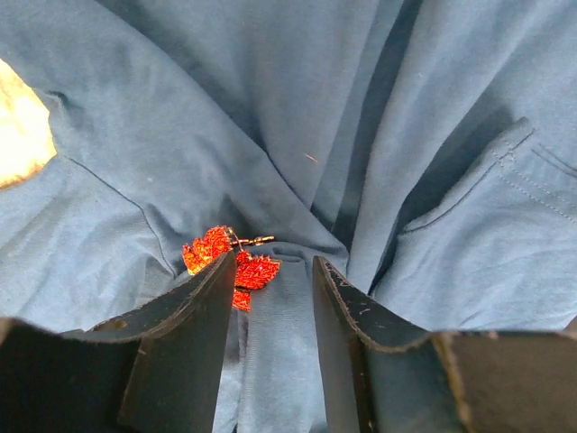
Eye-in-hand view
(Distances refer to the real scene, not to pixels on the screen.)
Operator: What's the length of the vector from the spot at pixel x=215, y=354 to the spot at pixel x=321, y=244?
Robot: Approximately 8.1 centimeters.
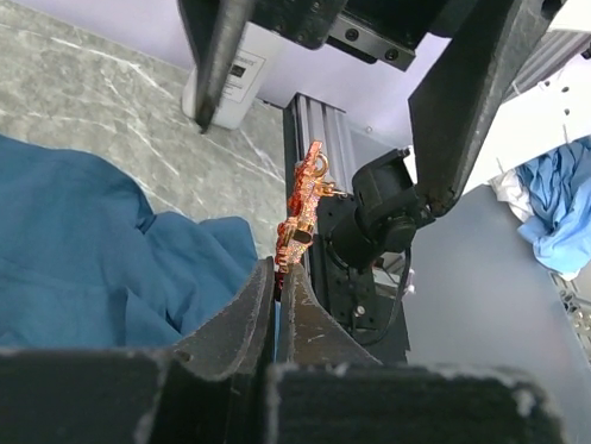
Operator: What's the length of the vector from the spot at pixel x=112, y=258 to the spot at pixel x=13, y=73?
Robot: Approximately 24.9 centimeters.
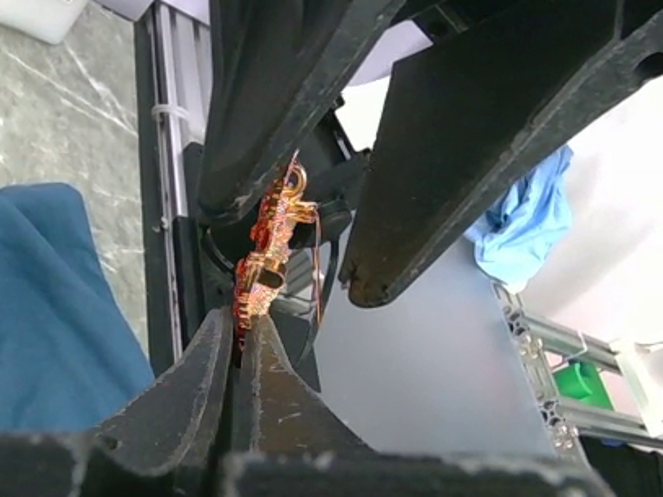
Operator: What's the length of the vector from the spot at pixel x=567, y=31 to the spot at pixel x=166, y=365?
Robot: Approximately 34.9 centimeters.
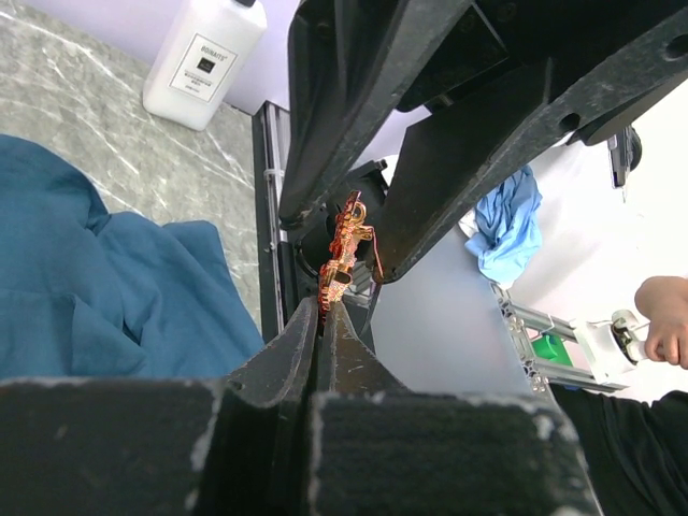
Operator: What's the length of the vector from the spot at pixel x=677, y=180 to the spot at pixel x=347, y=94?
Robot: Approximately 145.8 centimeters.
